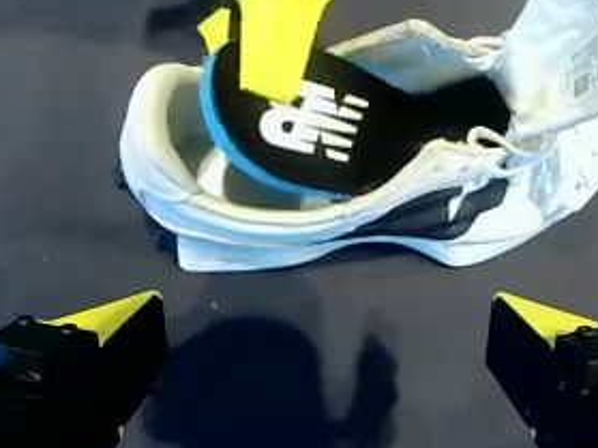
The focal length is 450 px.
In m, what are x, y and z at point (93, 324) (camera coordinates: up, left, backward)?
(-0.023, 0.044, -0.089)

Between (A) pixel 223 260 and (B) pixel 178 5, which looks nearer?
(A) pixel 223 260

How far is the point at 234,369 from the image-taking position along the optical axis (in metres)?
0.240

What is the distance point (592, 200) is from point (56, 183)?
1.182 ft

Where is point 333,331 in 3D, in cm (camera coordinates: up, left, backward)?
(-6.1, -1.8, -24.8)

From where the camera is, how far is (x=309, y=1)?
0.134 meters

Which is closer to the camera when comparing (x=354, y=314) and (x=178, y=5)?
(x=354, y=314)

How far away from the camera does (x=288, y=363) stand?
24.3cm

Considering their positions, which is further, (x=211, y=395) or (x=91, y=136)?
(x=91, y=136)

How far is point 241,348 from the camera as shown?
243 millimetres

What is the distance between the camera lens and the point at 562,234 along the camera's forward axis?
26.8 cm

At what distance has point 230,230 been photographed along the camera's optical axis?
0.583 feet

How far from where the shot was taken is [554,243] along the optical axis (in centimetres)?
26.7

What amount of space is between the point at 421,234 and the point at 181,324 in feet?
0.452

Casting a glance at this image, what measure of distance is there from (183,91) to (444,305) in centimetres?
18.8

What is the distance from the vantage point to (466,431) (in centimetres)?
24.1

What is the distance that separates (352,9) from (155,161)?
21.1 centimetres
